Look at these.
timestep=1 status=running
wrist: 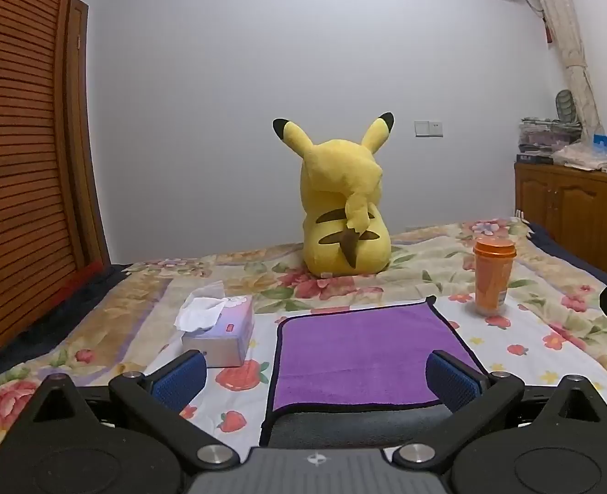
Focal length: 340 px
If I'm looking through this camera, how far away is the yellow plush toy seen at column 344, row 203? 84.7 centimetres
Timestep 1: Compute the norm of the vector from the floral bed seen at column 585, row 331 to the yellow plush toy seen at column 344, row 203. 62.2 centimetres
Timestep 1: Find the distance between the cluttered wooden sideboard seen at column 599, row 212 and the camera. 111.0 centimetres
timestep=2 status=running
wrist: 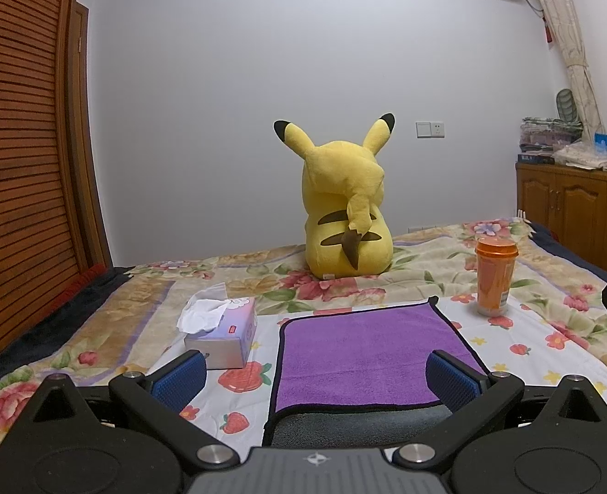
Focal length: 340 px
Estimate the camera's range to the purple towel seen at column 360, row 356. 48.4 centimetres
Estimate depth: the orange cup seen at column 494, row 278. 52.8 centimetres
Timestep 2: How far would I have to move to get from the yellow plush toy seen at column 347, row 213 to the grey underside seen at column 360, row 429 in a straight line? 60.7 centimetres
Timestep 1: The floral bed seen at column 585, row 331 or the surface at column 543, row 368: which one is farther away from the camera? The floral bed seen at column 585, row 331
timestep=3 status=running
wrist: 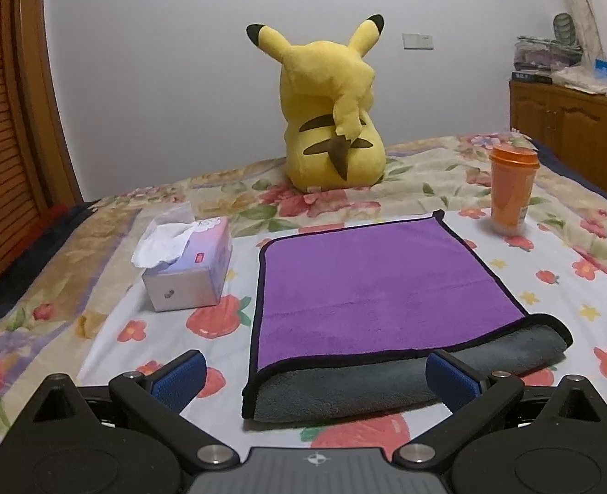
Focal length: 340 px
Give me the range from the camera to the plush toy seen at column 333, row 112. 70.2 centimetres
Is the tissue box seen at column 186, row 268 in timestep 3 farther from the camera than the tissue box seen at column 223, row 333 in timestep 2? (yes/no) No
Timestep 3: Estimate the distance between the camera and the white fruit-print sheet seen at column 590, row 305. 29.8 centimetres
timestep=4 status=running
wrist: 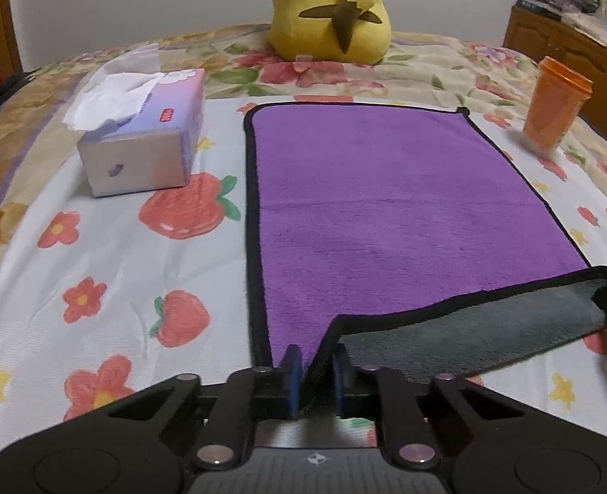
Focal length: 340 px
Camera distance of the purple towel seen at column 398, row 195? 26.8 centimetres
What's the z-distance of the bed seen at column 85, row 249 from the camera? 21.2 centimetres
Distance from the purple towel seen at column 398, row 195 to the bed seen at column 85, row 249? 24.5 centimetres
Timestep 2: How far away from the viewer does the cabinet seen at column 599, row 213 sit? 111.5 centimetres
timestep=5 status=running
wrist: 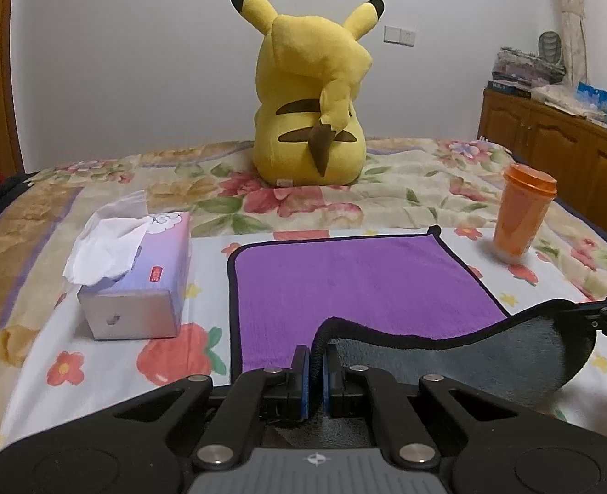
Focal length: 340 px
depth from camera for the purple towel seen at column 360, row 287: 36.1 centimetres
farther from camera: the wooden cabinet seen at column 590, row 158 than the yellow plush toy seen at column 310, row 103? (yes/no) Yes
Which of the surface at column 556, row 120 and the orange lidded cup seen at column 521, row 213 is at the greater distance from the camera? The surface at column 556, row 120
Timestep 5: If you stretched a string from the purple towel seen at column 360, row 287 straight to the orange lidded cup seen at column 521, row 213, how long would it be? 24.9 centimetres
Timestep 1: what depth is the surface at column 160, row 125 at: 171.8 centimetres
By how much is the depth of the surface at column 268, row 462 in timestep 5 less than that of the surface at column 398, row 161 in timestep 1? 175.8 centimetres
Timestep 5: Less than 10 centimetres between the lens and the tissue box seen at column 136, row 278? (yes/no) No
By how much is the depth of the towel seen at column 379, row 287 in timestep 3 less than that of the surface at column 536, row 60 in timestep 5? 86.3 centimetres
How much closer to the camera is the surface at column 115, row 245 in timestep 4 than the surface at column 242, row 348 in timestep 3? 11.3 centimetres
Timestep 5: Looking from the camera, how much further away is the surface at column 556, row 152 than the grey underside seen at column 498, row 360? 101.1 centimetres
